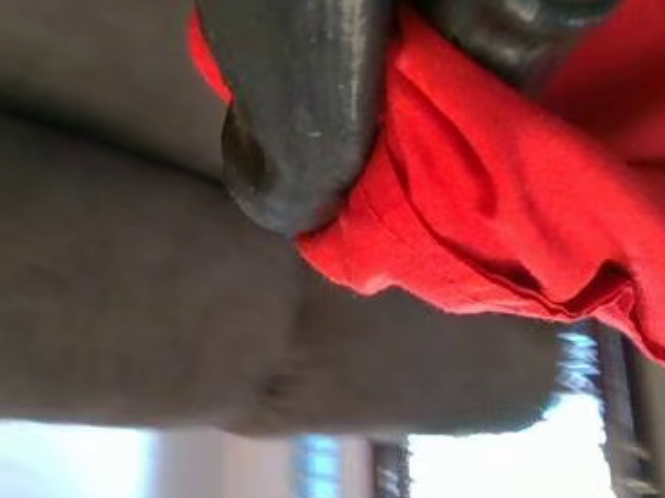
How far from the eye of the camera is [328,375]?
0.81 m

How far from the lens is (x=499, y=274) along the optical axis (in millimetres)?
75

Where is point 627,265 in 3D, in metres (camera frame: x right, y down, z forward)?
(0.032, 0.002, 0.078)

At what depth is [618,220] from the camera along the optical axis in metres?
0.07

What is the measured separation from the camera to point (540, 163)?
65 millimetres

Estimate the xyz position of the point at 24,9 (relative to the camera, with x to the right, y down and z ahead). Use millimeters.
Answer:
(-207, -161, 479)

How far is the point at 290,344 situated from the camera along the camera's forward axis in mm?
781

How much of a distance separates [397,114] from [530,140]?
0.47 inches

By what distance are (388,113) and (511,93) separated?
0.035ft

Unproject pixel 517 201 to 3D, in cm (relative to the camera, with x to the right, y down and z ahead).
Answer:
(1.7, -0.4, 6.6)

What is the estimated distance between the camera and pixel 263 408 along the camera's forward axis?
797 millimetres

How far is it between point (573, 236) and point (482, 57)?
0.90 inches

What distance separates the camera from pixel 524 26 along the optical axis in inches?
2.21

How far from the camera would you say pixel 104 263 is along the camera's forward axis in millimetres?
536

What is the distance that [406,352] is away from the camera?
876 mm

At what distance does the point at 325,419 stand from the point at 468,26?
812 mm
